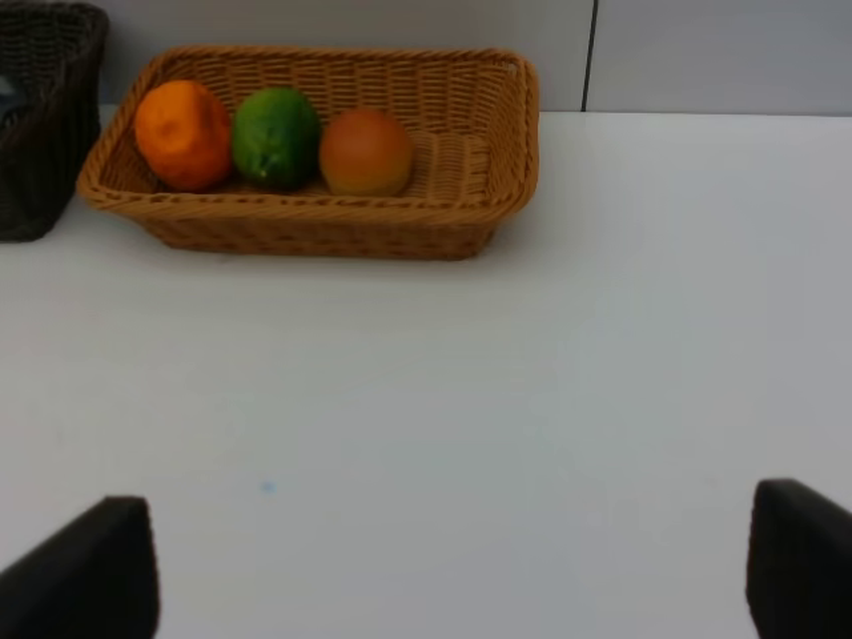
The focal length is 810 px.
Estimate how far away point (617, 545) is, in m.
0.409
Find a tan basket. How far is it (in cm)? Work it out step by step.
Position in the image: (332, 225)
Opposite edges: (93, 149), (538, 156)
Apparent size = √((538 - 93)² + (156 - 149)²) = 445 px
Real size ≈ 29.1 cm
Depth = focal length × real size / apparent size = 810 × 29.1 / 445 = 53.0 cm
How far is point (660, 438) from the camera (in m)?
0.449
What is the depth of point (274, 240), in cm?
53.7
